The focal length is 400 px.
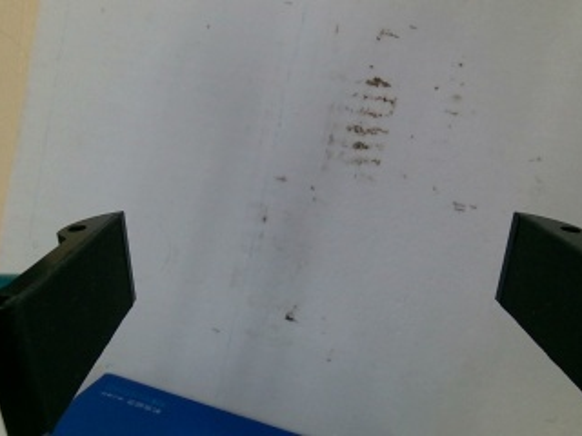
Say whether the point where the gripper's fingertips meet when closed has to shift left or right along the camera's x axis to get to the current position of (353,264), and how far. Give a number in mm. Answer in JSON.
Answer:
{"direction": "right", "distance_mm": 39}

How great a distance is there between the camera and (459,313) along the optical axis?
0.283 m

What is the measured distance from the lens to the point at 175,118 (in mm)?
293

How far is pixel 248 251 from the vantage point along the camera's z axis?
0.967ft

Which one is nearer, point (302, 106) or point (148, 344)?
point (302, 106)

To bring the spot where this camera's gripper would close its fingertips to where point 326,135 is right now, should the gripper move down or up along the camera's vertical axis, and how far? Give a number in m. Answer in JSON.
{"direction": "up", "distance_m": 0.067}

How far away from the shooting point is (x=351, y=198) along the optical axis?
28.4 centimetres

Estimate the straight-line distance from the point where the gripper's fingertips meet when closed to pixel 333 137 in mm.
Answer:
183

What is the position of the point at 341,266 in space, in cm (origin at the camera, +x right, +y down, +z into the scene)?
(3.6, 3.5, 28.9)

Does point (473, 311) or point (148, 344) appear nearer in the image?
point (473, 311)

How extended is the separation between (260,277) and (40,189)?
0.623 feet

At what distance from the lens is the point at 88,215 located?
1.005 ft

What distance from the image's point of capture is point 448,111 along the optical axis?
274mm

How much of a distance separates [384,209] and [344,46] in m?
0.119

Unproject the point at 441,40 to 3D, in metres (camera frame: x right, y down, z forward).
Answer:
(0.103, -0.122, 0.272)

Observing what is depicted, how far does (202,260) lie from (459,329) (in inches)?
7.62

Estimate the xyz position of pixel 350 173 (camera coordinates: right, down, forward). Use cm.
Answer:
(4.2, -3.2, 28.3)

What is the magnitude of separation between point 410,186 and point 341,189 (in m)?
0.048

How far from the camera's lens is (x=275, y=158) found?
288mm

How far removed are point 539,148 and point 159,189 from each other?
0.890ft

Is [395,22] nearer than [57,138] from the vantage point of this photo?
Yes

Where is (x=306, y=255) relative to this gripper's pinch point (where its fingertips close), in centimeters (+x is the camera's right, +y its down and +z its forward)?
(0.5, 2.0, 17.7)

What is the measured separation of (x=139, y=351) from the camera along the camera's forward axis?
0.309m

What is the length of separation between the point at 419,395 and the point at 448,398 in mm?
21

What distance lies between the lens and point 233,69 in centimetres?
28.6
